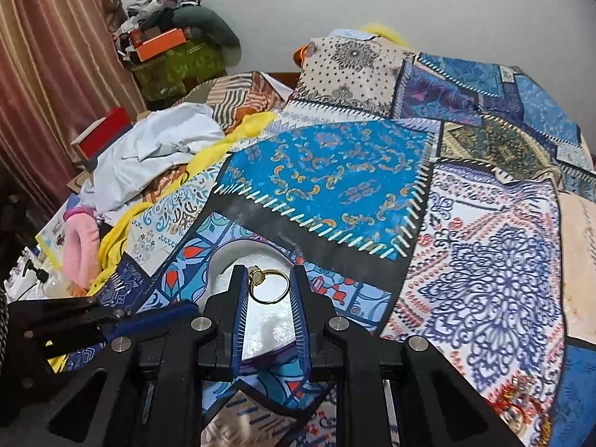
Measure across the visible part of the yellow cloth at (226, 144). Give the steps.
True span ≈ 31.1 cm
Endpoints: (160, 195), (270, 111)
Span in pixels = √((270 − 160)² + (195 − 111)²) = 138 px
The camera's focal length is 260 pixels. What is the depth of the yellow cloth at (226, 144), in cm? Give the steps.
Depth = focal length × true span ÷ span in pixels = 260 × 31.1 ÷ 138 = 58.6 cm
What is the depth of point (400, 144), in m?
0.314
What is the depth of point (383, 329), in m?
0.158
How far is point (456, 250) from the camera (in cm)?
17.6
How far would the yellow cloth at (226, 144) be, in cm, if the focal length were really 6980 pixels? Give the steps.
Depth = focal length × true span ÷ span in pixels = 6980 × 31.1 ÷ 138 = 1573.0 cm
